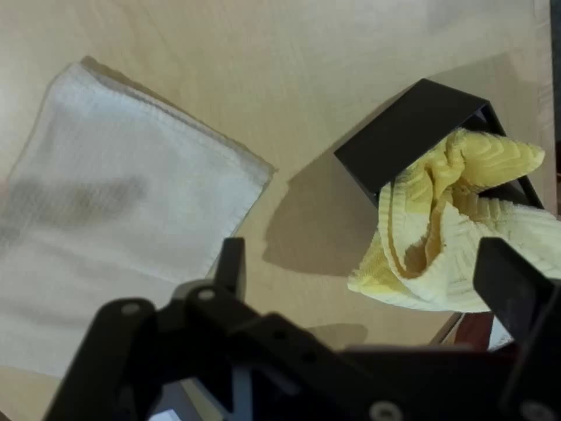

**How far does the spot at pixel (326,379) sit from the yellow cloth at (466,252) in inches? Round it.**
13 inches

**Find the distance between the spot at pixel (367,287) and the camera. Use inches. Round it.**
15 inches

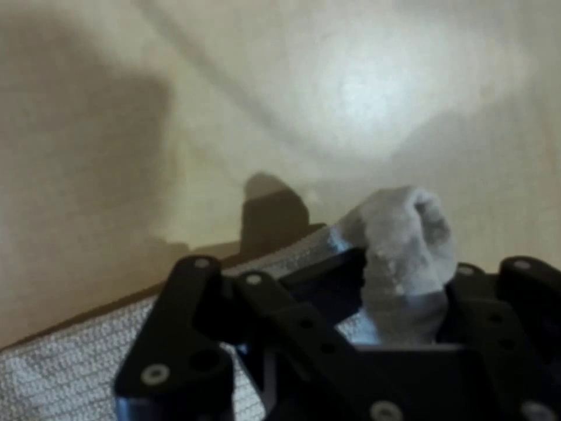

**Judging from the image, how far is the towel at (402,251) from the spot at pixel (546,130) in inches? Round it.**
5 inches

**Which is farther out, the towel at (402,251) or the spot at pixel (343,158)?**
the spot at pixel (343,158)

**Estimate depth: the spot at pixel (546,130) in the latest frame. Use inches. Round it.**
7 inches

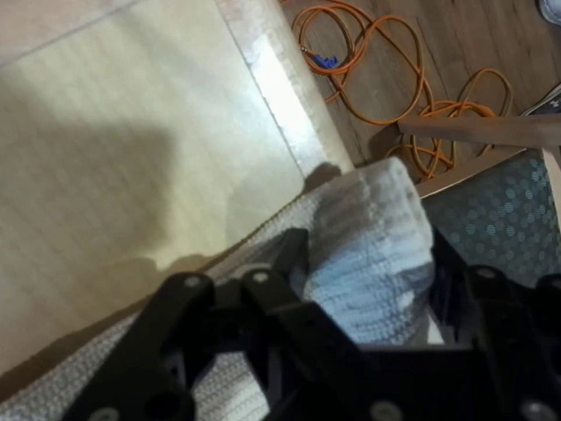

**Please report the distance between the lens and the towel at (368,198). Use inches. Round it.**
6 inches

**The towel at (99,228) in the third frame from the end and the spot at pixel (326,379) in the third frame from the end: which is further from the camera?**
the towel at (99,228) in the third frame from the end

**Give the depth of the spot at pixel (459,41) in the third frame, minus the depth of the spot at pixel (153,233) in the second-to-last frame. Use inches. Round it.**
34 inches

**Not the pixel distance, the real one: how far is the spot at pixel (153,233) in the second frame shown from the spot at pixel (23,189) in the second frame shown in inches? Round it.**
2 inches

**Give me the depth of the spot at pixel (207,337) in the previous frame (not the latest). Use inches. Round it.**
4 inches

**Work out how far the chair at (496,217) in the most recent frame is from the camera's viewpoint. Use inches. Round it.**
23 inches

